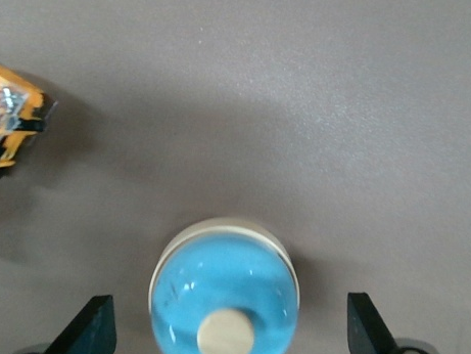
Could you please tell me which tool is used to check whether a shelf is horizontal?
A spirit level.
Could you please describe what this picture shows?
A round, shiny blue object with a cream rim and knob sits on a plain grey surface between two dark gripper fingers, with part of an orange and black item at the left edge.
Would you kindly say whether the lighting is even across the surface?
No, it is uneven, with soft shadows around the objects and brighter patches elsewhere.
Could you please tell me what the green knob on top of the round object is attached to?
The knob is actually cream, not green, and it sits on a shiny blue dome.
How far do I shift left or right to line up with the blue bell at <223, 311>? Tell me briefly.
Something like 0.1 centimeters left.
